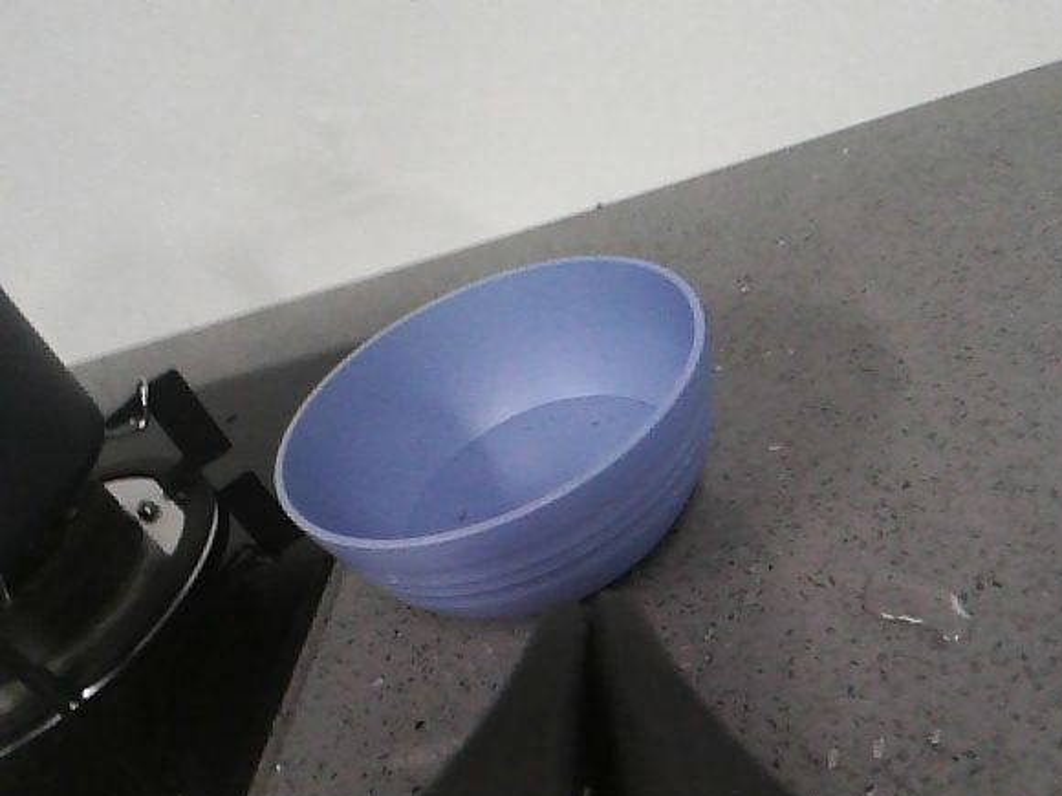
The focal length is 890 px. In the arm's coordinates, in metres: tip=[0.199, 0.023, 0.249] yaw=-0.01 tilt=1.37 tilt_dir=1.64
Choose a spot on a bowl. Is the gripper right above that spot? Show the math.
Bowl: at (506, 447)
Spot straight below the gripper: below the image
Gap right in the image: about -0.071 m
Gap up in the image: about 0.209 m
Image right, in the arm's axes = (cos(yaw), sin(yaw)) = (cos(-0.01), sin(-0.01)) = (1.000, -0.010)
Image up, in the arm's axes = (-sin(yaw), cos(yaw)) = (0.010, 1.000)
Move = gap right * image right + gap up * image up = -0.071 * (1.000, -0.010) + 0.209 * (0.010, 1.000) = (-0.069, 0.210) m
New position = tip + move = (0.199, 0.023) + (-0.069, 0.210) = (0.130, 0.233) m
Distance to move = sqrt((-0.069)^2 + 0.210^2) = 0.221 m
Lined up (within 0.02 m)? 0.221 >= 0.02, so no
